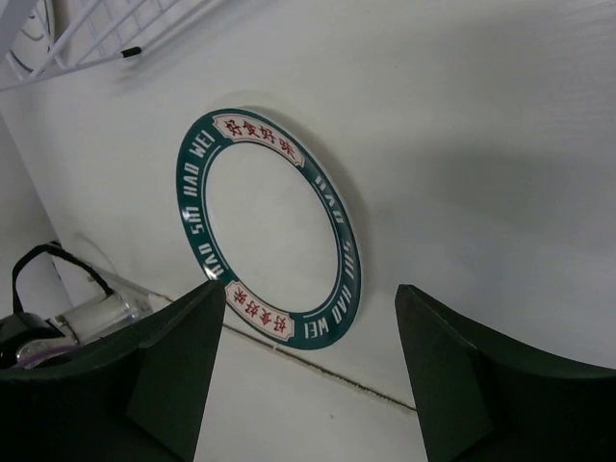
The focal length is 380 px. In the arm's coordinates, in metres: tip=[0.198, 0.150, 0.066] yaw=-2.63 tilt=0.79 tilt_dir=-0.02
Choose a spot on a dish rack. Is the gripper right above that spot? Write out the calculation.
Dish rack: at (141, 19)
Spot straight below the gripper: (403, 225)
Gap right in the picture: about -0.220 m
Gap up in the picture: about 0.101 m
Picture right, in the arm's axes = (cos(yaw), sin(yaw)) = (cos(-2.63), sin(-2.63)) = (-0.872, -0.490)
Picture up, in the arm's axes = (-sin(yaw), cos(yaw)) = (0.490, -0.872)
Move = gap right * picture right + gap up * picture up = -0.220 * (-0.872, -0.490) + 0.101 * (0.490, -0.872) = (0.241, 0.020) m
Target = tip + move = (0.198, 0.150) + (0.241, 0.020) = (0.439, 0.170) m
Distance to move = sqrt(0.241^2 + 0.020^2) = 0.242 m
Lined up (within 0.02 m)? 0.242 >= 0.02, so no
